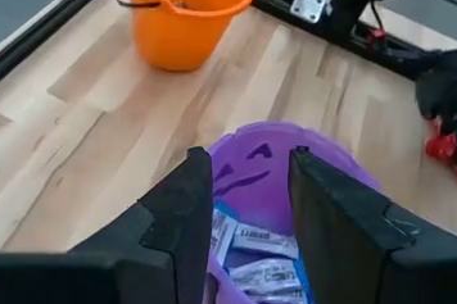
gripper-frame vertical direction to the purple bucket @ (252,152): down
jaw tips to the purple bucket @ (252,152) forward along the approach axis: 10.7 inches
